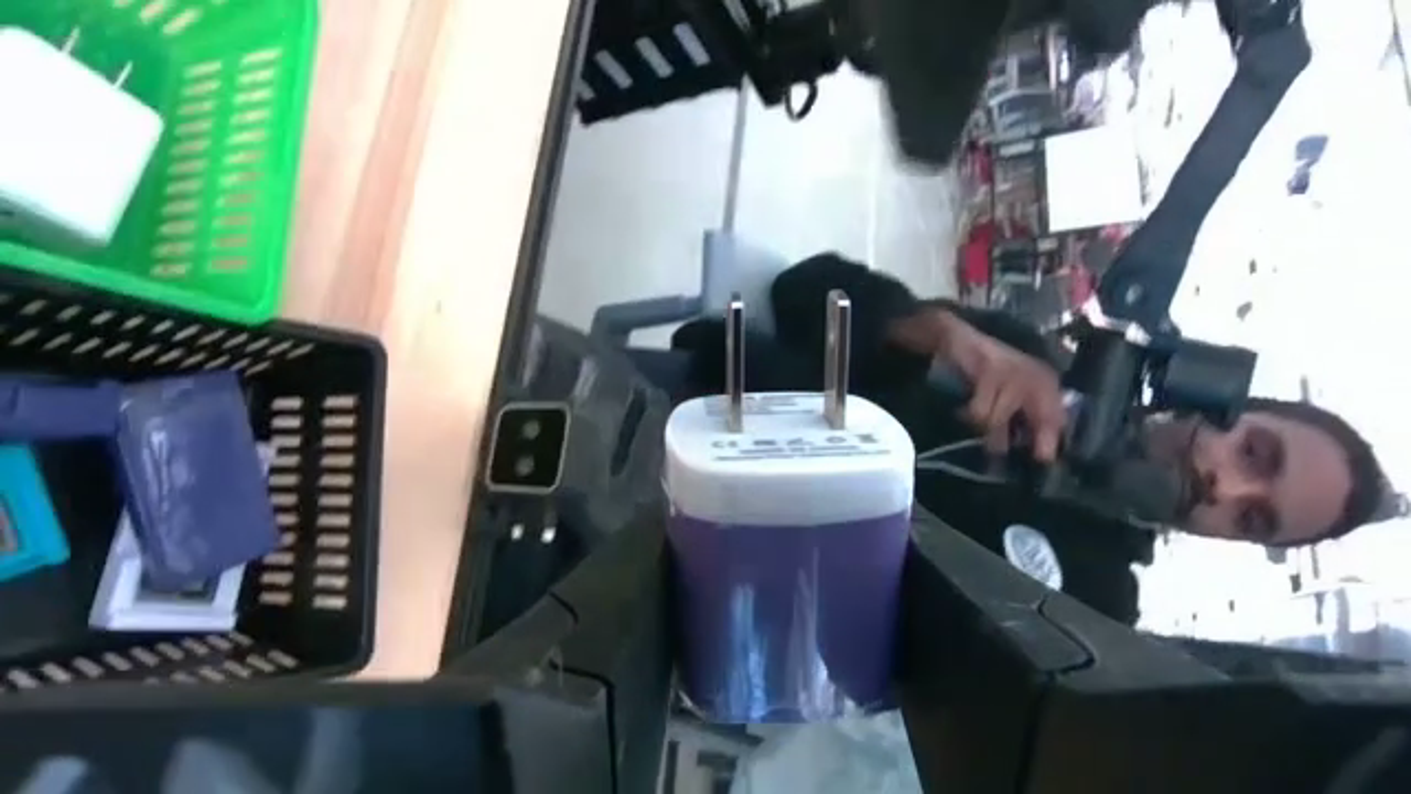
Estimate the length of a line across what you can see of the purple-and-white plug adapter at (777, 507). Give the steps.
True size: about 2.8 cm
Opposite edges: (669, 507), (909, 507)
Apparent size = 909 - 669 = 240 px
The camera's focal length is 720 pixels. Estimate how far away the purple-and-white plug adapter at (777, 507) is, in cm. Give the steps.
Distance from the camera = focal length * true size / apparent size = 720 * 2.8 / 240 = 8.4 cm
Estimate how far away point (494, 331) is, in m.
0.368
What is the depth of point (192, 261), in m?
0.220
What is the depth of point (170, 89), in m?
0.235
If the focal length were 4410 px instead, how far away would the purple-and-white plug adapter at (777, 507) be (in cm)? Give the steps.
Distance from the camera = focal length * true size / apparent size = 4410 * 2.8 / 240 = 51.5 cm
